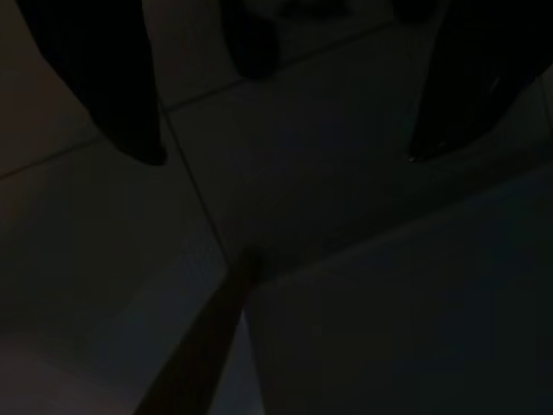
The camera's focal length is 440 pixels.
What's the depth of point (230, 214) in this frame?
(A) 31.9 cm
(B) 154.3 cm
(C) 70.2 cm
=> C
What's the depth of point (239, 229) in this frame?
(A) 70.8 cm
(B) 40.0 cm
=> A
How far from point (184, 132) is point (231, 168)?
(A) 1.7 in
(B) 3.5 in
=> B
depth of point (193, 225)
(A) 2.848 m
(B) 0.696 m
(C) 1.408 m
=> B
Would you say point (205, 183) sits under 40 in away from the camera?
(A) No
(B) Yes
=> B
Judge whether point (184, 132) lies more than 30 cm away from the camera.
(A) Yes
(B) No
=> A
